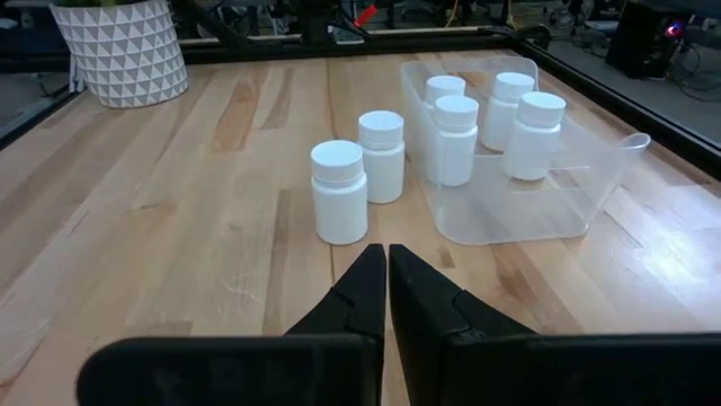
Prompt: Does a 70 millimetres opening suffice to grasp the round cap seen at (x=542, y=106) across its width? Reply YES or NO.
Response: YES

Prompt: How much length does the outer bottle seen at (x=339, y=181) have, in millimeters? Digits only.
Response: 77

Prompt: Could you estimate how far the outer bottle seen at (x=339, y=181) is from the camera, in millimeters? Digits only.
Response: 248

Prompt: Tell me the width of the outer bottle seen at (x=339, y=181) in the real world. I need it in millimeters. Digits only.
Response: 37

Prompt: The round cap seen at (x=542, y=106) is how far from the camera, in millimeters? Digits only.
Response: 303

